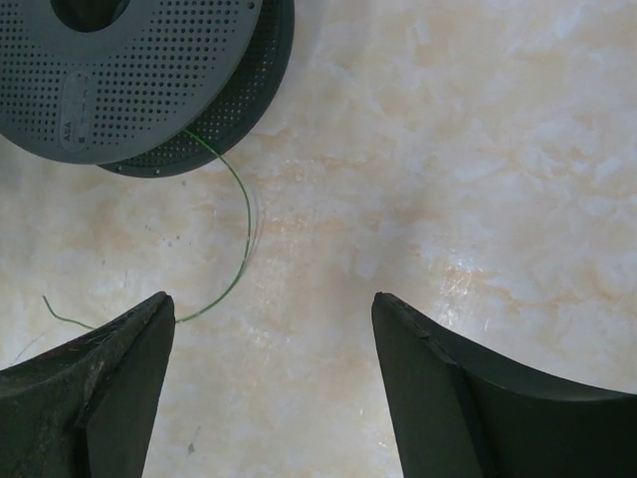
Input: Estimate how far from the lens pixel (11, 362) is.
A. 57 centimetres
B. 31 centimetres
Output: B
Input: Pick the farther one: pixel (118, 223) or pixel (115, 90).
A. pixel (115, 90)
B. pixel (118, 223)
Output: B
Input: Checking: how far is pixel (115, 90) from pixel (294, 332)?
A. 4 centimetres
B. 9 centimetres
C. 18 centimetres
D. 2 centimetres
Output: C
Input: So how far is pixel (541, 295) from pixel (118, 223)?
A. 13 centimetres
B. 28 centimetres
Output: B
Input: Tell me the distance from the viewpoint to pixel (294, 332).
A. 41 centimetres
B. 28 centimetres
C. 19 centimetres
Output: B
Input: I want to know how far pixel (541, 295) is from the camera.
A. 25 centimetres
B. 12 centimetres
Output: A
